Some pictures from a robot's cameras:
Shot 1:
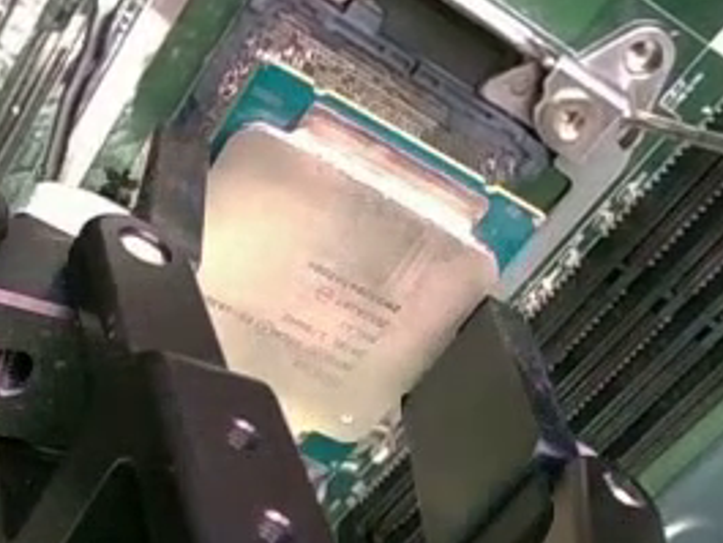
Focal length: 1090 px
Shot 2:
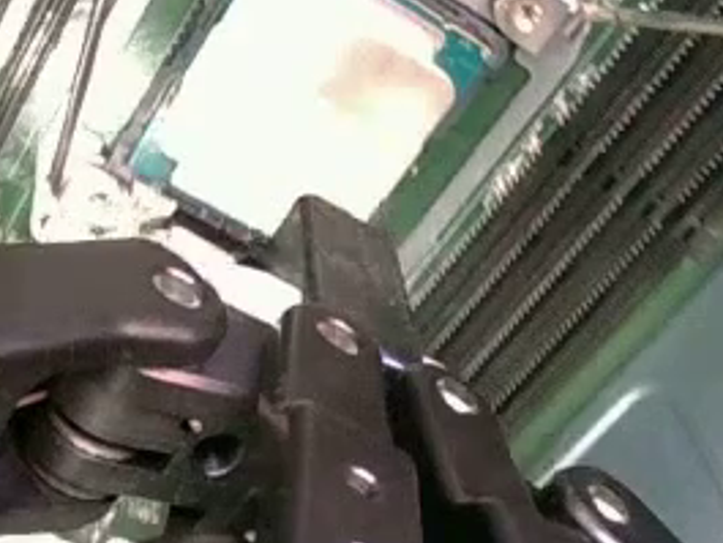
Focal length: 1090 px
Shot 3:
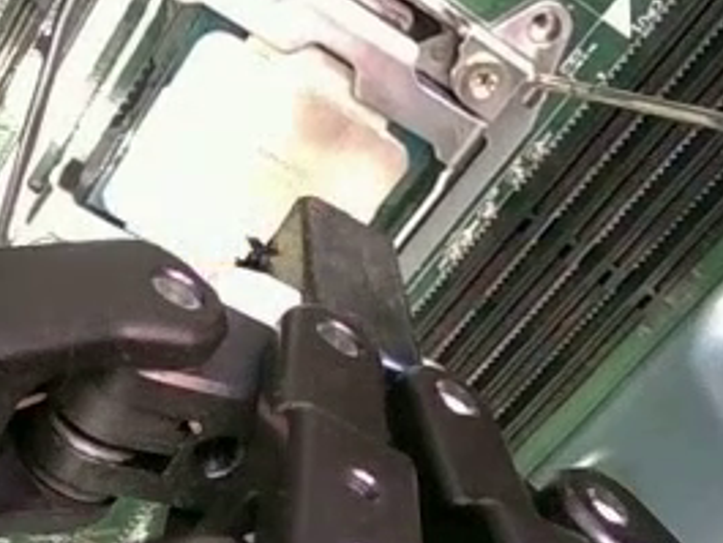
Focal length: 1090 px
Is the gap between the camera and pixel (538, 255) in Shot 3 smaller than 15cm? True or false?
False.

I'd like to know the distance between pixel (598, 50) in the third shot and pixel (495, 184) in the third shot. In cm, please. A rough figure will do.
approx 3cm

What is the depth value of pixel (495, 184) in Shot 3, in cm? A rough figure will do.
Close to 20cm.

